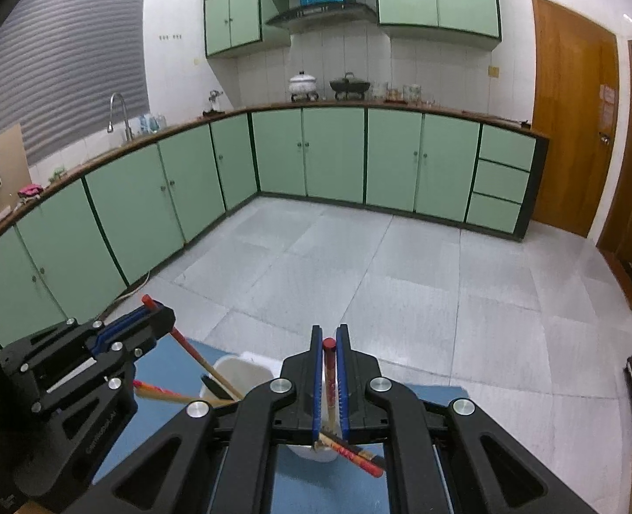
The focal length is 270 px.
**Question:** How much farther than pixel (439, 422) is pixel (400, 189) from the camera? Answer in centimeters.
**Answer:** 169.1

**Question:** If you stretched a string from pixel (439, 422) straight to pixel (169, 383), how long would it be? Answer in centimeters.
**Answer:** 44.4

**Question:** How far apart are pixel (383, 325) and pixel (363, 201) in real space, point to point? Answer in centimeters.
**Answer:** 109.9

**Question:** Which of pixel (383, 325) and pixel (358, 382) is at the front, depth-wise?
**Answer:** pixel (358, 382)

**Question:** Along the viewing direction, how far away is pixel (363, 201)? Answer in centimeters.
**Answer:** 194.0

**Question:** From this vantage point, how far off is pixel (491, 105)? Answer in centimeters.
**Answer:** 151.7

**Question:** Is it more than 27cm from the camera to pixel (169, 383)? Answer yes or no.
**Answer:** Yes

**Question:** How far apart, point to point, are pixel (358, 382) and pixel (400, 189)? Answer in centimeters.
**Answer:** 183.8

